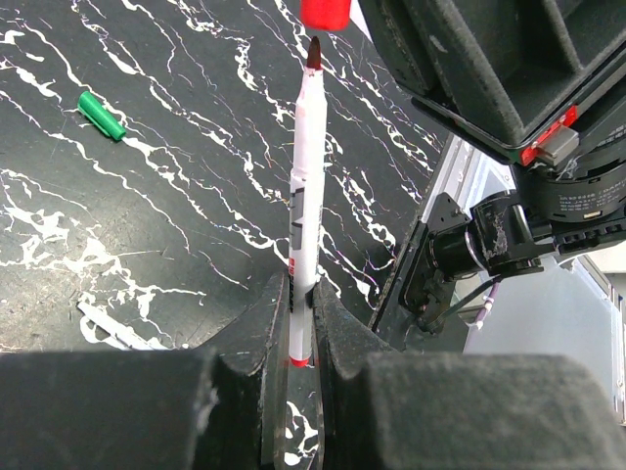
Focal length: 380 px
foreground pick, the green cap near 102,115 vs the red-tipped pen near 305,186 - the red-tipped pen
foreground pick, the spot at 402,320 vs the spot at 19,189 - the spot at 19,189
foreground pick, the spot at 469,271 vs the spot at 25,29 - the spot at 25,29
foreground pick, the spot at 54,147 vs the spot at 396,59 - the spot at 396,59
